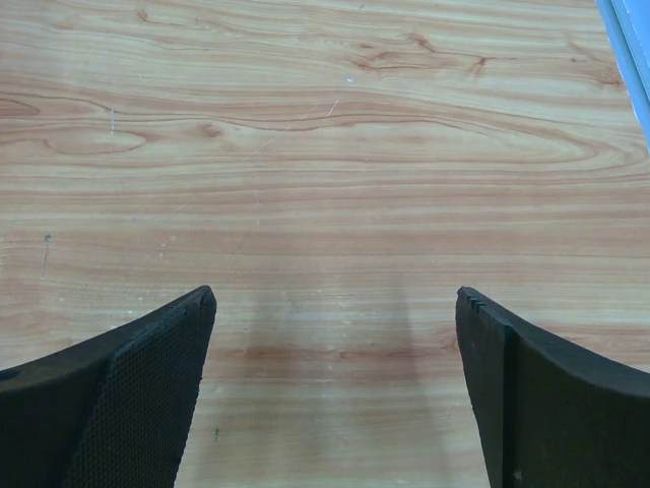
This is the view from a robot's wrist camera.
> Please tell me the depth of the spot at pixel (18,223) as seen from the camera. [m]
About 0.196 m
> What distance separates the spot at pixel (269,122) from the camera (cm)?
About 23.0 cm
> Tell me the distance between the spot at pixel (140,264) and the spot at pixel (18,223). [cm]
About 5.5 cm
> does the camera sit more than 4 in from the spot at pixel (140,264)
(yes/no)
Yes
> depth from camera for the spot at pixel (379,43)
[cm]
About 25.9 cm
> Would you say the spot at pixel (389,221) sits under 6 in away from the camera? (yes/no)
No
